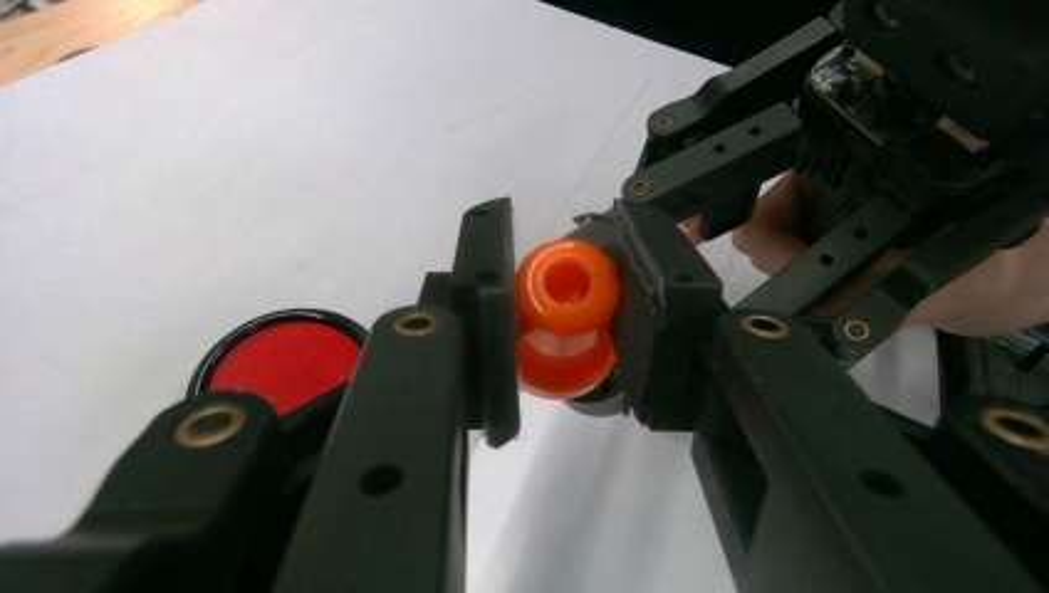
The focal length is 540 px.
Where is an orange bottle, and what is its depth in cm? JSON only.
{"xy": [565, 287], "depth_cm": 10.9}
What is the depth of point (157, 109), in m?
0.298
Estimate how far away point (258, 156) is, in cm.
28.4
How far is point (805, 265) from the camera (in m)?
0.122
